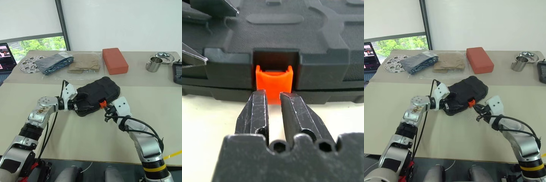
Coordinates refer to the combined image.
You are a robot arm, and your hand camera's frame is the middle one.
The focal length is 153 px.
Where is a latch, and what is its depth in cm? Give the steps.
Location: (273, 76)
Endpoints: (256, 84), (291, 85)
Apparent size = √((291 − 256)² + (85 − 84)²) = 35 px
Actual size ≈ 2.8 cm
Distance from the camera = focal length × actual size ÷ apparent size = 153 × 2.8 ÷ 35 = 12.2 cm
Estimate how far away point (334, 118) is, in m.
0.147
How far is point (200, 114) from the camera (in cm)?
15.0
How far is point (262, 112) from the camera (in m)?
0.071
